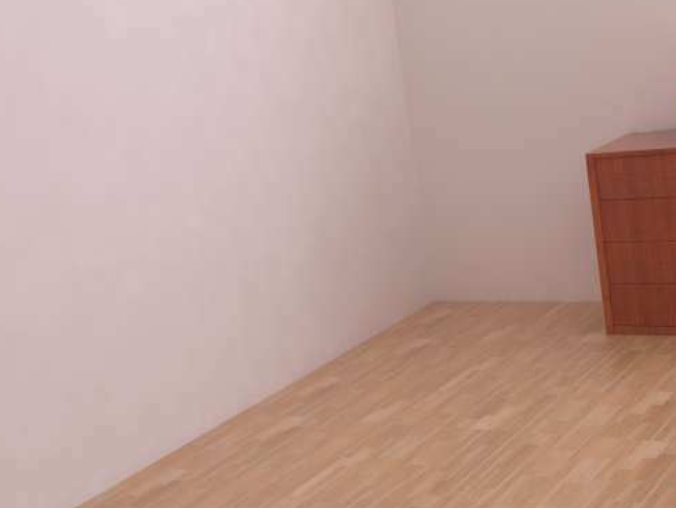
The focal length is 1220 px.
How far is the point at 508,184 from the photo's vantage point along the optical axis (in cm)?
466

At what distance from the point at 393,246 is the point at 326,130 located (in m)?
0.61

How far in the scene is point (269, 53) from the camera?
13.4 ft

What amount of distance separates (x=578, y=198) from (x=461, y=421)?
1.33 meters

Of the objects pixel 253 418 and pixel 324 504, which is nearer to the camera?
pixel 324 504

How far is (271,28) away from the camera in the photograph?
4081 millimetres

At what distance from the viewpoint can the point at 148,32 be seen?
3.58m

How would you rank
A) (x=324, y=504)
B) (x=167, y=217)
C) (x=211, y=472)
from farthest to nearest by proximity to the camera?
(x=167, y=217) → (x=211, y=472) → (x=324, y=504)

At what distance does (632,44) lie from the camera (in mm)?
4266

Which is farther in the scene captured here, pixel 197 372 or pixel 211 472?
pixel 197 372

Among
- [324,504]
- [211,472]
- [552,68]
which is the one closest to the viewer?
[324,504]

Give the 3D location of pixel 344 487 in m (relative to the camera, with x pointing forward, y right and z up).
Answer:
(3.16, 0.02, -0.60)

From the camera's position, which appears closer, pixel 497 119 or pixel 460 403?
pixel 460 403

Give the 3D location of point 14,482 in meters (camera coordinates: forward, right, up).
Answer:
(3.14, -0.83, -0.58)

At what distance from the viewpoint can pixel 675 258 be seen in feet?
13.0

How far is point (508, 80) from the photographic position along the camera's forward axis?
4.56 m

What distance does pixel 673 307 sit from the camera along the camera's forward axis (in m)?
3.99

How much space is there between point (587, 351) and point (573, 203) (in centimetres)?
74

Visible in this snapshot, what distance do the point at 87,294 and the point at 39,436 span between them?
41 centimetres

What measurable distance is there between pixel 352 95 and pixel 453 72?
44 cm

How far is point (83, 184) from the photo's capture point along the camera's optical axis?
3355mm

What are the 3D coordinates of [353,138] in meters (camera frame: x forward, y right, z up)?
(4.49, 0.06, 0.42)

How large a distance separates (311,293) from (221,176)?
2.01ft
